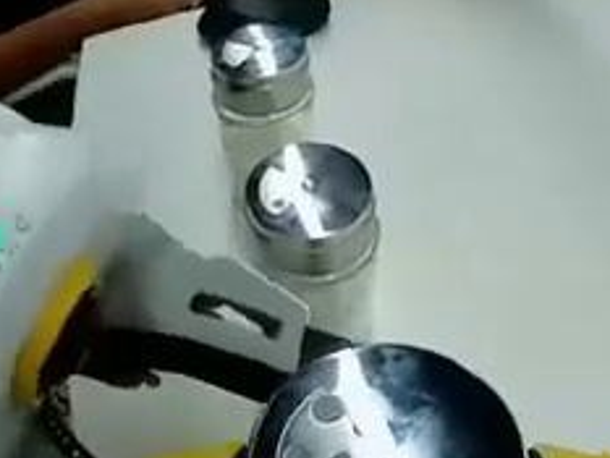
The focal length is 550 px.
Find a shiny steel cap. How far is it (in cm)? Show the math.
Position in the image: (307, 200)
Edges: (301, 146), (319, 275)
Span in the image = √((319 - 301)² + (275 - 146)²) = 130 px
True span ≈ 4.5 cm
Depth = focal length × true span / span in the image = 550 × 4.5 / 130 = 19.0 cm
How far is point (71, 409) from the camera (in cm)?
20.7
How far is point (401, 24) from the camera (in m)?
0.41
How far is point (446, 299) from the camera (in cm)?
25.7
